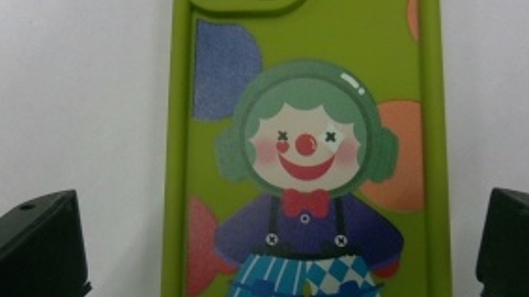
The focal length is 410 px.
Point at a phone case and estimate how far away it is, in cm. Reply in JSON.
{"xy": [307, 288], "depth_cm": 11.0}
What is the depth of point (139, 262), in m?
0.124
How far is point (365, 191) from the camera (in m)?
0.111
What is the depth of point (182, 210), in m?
0.117
